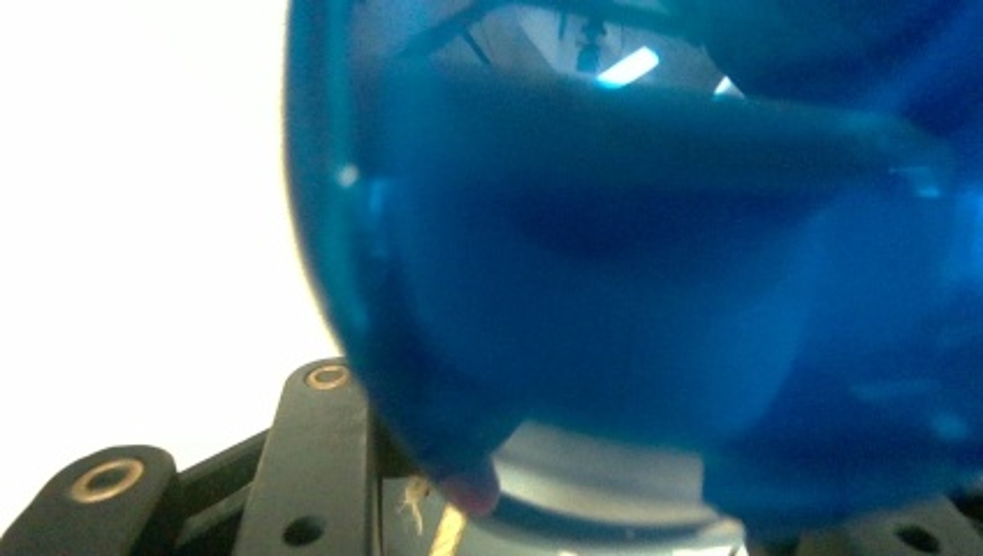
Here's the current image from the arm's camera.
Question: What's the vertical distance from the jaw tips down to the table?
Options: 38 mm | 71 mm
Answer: 71 mm

